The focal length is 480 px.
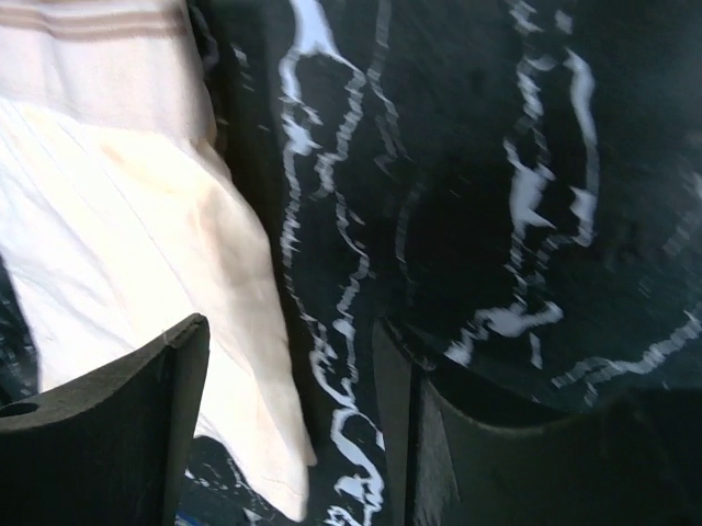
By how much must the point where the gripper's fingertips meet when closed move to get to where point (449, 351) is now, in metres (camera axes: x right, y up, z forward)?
(0.051, -0.009, 0.009)

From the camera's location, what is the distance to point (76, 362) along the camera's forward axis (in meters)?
0.274

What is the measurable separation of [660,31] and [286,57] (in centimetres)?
8.5

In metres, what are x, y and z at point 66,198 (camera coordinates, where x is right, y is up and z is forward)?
(-0.122, 0.027, 0.193)

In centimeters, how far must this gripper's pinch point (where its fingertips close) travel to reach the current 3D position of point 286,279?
2.8

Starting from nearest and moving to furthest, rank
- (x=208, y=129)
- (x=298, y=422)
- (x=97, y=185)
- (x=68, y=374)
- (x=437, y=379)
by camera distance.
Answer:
(x=437, y=379), (x=208, y=129), (x=97, y=185), (x=298, y=422), (x=68, y=374)

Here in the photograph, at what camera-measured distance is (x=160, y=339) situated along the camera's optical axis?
11.4cm

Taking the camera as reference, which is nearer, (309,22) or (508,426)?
(508,426)

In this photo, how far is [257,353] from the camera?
18.6 centimetres

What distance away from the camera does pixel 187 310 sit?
7.59 inches

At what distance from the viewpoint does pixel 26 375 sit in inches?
14.02

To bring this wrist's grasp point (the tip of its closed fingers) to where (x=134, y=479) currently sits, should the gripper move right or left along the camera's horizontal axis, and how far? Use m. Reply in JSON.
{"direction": "left", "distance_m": 0.020}

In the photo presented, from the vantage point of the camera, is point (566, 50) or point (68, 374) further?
point (68, 374)

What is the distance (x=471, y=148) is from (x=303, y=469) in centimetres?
16.7

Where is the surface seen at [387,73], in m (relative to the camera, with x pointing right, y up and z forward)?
(0.009, 0.047, 0.120)

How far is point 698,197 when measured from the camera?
0.106 meters

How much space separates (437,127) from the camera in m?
0.122

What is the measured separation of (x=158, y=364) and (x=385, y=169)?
0.078m

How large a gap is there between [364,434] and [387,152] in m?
0.122

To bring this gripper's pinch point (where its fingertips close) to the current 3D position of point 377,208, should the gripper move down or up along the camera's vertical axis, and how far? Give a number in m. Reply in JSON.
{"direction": "up", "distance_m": 0.035}

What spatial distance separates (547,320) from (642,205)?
3.9 centimetres

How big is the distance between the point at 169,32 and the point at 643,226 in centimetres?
12.7

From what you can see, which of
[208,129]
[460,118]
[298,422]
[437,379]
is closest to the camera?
[437,379]

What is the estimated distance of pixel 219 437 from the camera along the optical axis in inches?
9.59

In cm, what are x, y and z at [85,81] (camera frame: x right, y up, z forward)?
(-8.4, 5.7, 14.3)

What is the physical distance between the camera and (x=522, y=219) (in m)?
0.125
